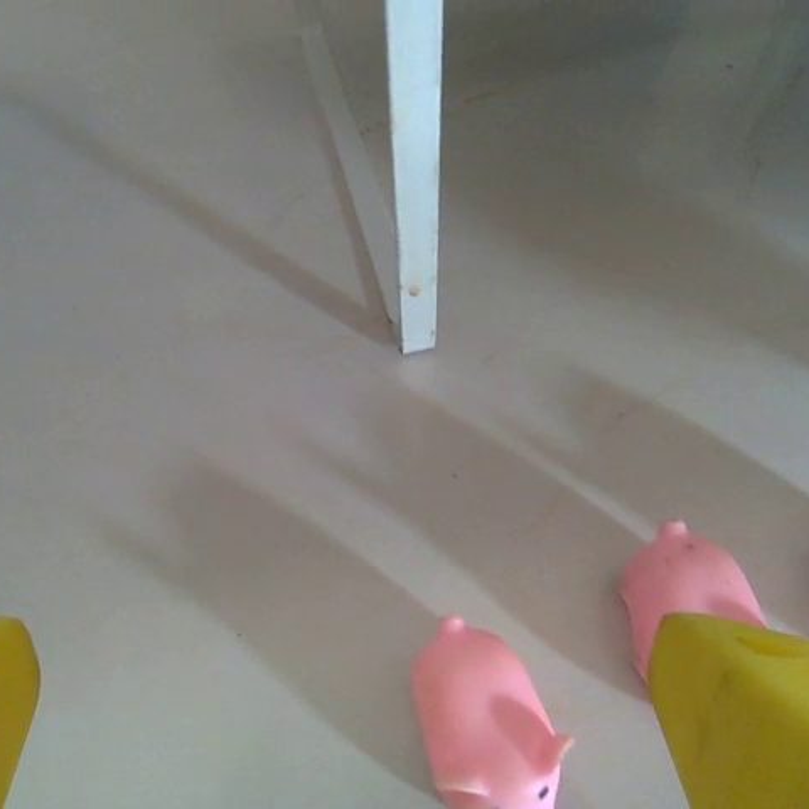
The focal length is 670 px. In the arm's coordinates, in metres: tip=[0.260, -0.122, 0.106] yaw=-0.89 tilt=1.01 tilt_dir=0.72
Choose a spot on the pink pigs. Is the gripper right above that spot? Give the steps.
Pink pigs: at (487, 707)
Spot straight below the gripper: (364, 726)
Error right in the image ≈ 0.029 m
Error up in the image ≈ 0.001 m
Image right, in the arm's axes = (cos(yaw), sin(yaw)) = (cos(-0.89), sin(-0.89)) = (0.629, -0.777)
Image up, in the arm's axes = (-sin(yaw), cos(yaw)) = (0.777, 0.629)
Move = error right × image right + error up × image up = 0.029 × (0.629, -0.777) + 0.001 × (0.777, 0.629) = (0.019, -0.022) m
Goal = tip + move = (0.260, -0.122) + (0.019, -0.022) = (0.279, -0.144) m
Distance to move = √(0.019² + (-0.022)²) = 0.029 m
Lined up (within 0.02 m)? 0.029 ≥ 0.02, so no
